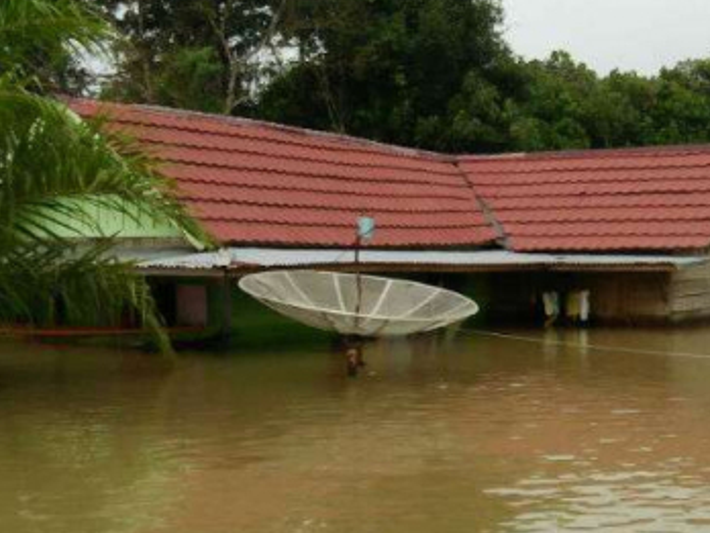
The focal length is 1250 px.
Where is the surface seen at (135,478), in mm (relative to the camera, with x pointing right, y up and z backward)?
(-1204, -1168, -6939)

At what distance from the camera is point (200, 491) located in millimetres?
6562

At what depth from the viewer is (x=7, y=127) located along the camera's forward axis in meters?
9.75

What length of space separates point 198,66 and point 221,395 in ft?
51.6

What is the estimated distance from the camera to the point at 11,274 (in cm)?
1034

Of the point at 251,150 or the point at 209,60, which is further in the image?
the point at 209,60

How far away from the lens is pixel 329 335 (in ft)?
51.7

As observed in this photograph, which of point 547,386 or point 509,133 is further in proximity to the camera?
point 509,133

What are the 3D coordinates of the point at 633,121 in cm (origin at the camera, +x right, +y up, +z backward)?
(665, 346, -2975)

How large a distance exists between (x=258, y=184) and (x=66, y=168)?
6.50 metres

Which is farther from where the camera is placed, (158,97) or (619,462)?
(158,97)

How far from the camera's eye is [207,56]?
25.4 m

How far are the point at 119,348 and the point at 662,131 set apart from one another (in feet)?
64.1

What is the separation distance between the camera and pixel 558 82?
28.8 meters

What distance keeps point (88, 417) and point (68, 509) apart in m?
3.26

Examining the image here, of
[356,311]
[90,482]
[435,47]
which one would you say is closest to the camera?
[90,482]

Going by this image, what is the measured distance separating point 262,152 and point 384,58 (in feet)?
31.4

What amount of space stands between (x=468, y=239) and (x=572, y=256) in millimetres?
1574

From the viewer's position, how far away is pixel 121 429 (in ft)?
28.7

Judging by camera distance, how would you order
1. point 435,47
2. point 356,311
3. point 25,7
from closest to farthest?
point 25,7
point 356,311
point 435,47

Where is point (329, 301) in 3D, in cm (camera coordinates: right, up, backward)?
(-26, -36, -1302)

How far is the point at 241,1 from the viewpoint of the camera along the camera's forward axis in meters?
27.7

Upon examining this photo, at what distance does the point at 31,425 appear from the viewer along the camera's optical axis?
29.4 feet
